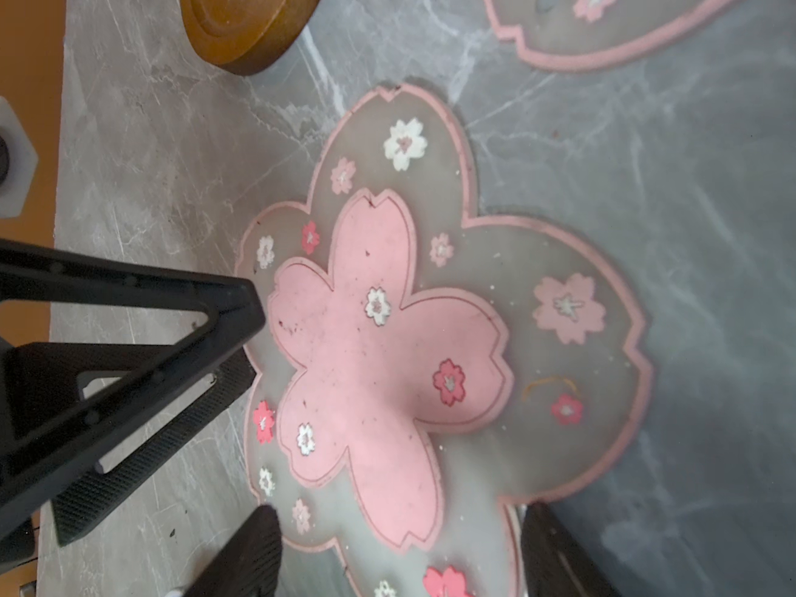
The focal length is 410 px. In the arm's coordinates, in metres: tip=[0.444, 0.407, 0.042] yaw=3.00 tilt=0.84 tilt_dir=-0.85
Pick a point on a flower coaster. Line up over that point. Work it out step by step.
Flower coaster: pixel (398, 348)
Spot straight below the gripper: (446, 493)
Offset right in the image ≈ -0.016 m
Offset up in the image ≈ 0.036 m
Image right, in the arm's axes = (cos(yaw), sin(yaw)) = (cos(3.00), sin(3.00)) = (-0.990, 0.141)
Image up, in the arm's axes = (-sin(yaw), cos(yaw)) = (-0.141, -0.990)
Move = offset right · image right + offset up · image up = -0.016 · (-0.990, 0.141) + 0.036 · (-0.141, -0.990) = (0.011, -0.038) m
Target = tip + move = (0.444, 0.407) + (0.011, -0.038) = (0.455, 0.369) m
Distance to move = √(0.011² + (-0.038)²) = 0.040 m
Lined up already (within 0.02 m)? 0.040 ≥ 0.02, so no
